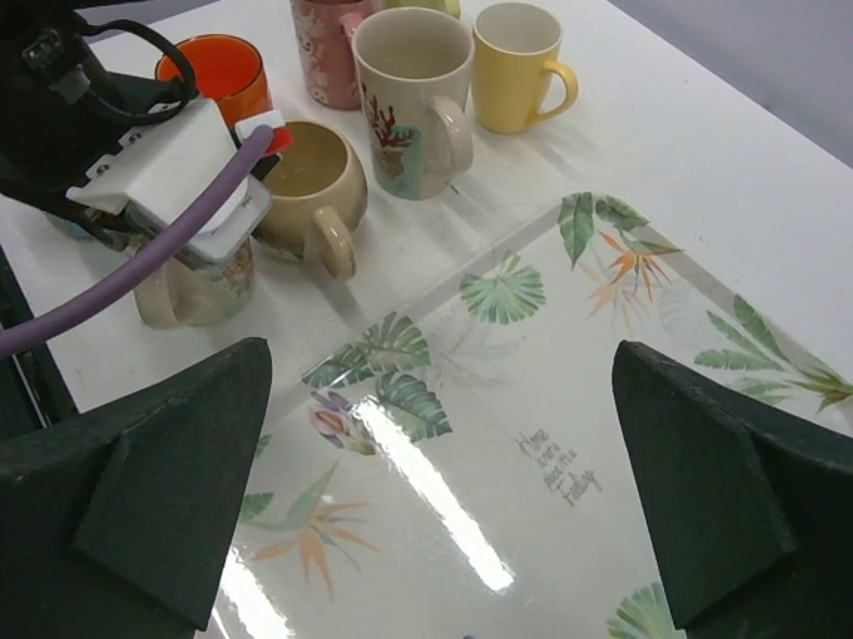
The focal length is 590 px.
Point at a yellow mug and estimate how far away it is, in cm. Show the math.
Position in the image: (517, 36)
Endpoints: (524, 3), (524, 128)
Apparent span = 128 − 3 = 125 px
Real span ≈ 11.2 cm
Depth = focal length × real span ÷ apparent span = 590 × 11.2 ÷ 125 = 52.9 cm
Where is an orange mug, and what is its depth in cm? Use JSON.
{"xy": [226, 63], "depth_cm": 51.7}
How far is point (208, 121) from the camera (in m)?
0.235
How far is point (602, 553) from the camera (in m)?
0.372
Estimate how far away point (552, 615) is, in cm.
35.1
